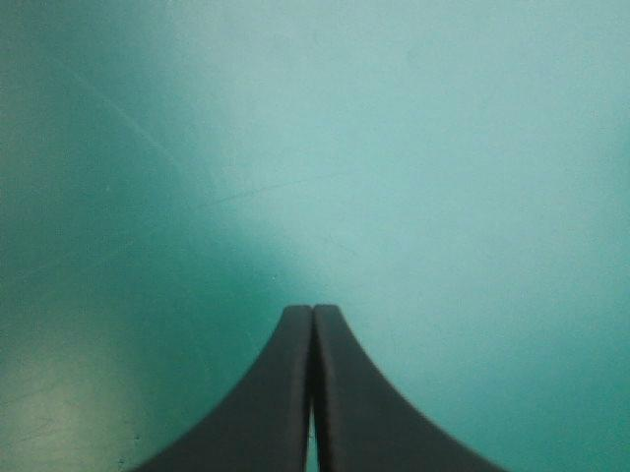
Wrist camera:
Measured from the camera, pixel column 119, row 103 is 26.9 cm away.
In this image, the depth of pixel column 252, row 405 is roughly 7.5 cm.
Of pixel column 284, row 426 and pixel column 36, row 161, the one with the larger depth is pixel column 36, row 161.
